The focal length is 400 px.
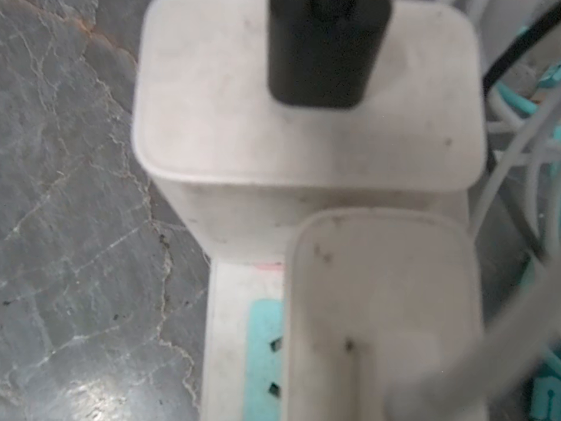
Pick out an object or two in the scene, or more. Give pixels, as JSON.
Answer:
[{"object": "plug", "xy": [383, 396]}]

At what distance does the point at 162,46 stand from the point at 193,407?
4.08 inches

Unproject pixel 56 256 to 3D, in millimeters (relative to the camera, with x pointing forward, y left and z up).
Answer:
(143, 77, -16)

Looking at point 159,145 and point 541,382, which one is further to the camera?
point 541,382

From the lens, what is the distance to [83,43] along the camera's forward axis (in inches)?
6.71

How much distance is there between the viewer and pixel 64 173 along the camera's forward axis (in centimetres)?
15.3

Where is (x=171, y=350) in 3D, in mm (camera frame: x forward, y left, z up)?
(132, 37, -45)

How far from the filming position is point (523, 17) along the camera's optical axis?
0.273 ft

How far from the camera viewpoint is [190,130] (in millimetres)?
63

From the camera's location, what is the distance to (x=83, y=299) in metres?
0.138

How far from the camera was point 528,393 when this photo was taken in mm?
128

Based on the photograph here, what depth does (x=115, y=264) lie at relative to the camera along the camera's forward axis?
0.466 ft

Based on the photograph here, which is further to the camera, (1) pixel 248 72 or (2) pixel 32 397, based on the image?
(2) pixel 32 397

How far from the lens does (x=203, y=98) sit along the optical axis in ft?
0.212

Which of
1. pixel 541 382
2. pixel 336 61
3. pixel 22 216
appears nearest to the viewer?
pixel 336 61

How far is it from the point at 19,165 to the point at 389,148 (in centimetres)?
14.5

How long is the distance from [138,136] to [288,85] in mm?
24

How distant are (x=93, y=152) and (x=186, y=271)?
0.183ft
